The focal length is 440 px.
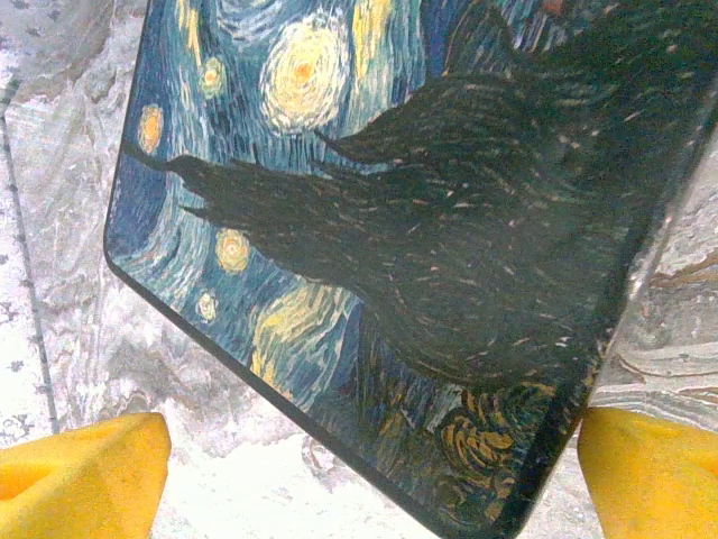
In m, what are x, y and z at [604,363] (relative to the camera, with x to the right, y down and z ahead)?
(0.042, 0.016, 0.076)

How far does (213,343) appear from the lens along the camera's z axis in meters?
0.139

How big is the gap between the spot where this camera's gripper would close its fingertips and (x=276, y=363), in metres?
0.040

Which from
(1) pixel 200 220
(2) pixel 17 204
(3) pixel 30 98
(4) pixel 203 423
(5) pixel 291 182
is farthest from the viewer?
(2) pixel 17 204

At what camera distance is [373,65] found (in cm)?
10.4

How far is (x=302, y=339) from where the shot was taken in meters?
0.116

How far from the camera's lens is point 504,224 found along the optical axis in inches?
3.36

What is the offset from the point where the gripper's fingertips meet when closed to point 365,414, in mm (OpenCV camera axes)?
(-1, -1, 11)

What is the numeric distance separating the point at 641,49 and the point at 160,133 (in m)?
0.144

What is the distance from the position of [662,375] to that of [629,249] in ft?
0.307

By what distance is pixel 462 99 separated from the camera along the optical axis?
92mm

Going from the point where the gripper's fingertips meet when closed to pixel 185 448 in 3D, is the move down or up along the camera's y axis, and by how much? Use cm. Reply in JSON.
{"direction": "down", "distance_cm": 8.3}

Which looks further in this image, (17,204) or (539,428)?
(17,204)

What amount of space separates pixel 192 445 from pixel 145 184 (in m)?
0.194

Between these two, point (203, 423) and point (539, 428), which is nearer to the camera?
point (539, 428)

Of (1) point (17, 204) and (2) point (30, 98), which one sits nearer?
(2) point (30, 98)

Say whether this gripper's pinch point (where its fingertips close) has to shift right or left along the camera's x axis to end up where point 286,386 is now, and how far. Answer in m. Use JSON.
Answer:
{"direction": "left", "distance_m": 0.022}

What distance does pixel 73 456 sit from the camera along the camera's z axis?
71mm

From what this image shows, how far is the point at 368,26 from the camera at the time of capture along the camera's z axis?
0.105 m

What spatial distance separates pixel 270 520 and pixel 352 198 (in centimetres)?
21.5

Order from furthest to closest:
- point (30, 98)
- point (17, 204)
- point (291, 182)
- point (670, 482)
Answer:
point (17, 204)
point (30, 98)
point (291, 182)
point (670, 482)

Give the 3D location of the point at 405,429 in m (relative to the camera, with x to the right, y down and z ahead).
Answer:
(0.009, 0.035, 0.098)

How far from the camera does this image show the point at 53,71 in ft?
1.340

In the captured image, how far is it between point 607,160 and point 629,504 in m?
0.060

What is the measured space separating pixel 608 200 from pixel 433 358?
4.5cm

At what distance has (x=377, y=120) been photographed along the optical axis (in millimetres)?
103

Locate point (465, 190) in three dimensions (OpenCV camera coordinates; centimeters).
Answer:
(2.1, -1.6, 9.0)
